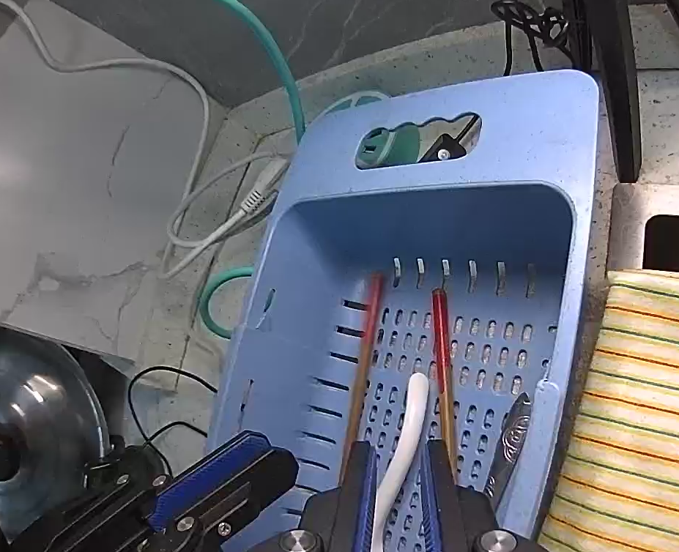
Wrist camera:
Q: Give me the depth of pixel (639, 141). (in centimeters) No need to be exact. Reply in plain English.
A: Measured from the camera, pixel (639, 141) is 20 cm away.
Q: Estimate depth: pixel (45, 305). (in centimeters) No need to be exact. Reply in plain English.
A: The camera is separated from pixel (45, 305) by 36 cm.
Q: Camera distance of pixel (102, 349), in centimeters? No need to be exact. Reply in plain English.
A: In this image, the depth of pixel (102, 349) is roughly 40 cm.
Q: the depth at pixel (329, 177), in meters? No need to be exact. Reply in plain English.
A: The distance from the camera to pixel (329, 177) is 0.25 m.
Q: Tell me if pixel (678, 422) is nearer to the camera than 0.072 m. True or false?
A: false
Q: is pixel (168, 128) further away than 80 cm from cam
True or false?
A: false
